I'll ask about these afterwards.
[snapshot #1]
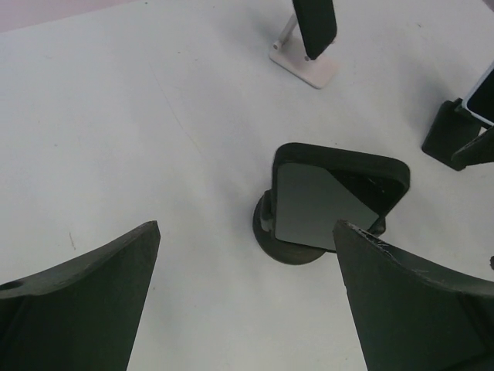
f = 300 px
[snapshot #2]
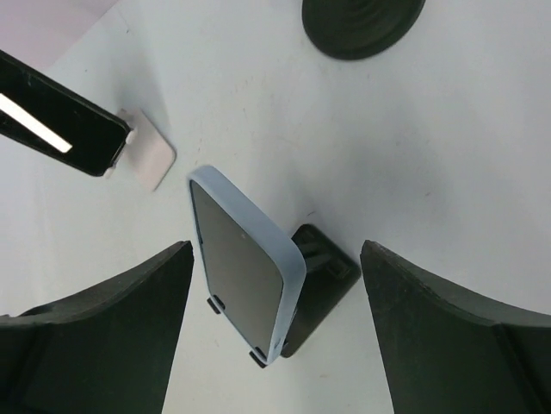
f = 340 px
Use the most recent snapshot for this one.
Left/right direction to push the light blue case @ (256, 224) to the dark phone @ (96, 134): left.
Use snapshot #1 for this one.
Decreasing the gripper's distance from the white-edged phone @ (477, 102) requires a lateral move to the right.
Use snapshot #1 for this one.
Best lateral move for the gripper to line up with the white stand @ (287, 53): right.
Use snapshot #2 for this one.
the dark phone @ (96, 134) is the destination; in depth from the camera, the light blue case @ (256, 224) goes farther
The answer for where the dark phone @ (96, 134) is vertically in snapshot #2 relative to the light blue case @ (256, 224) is up.
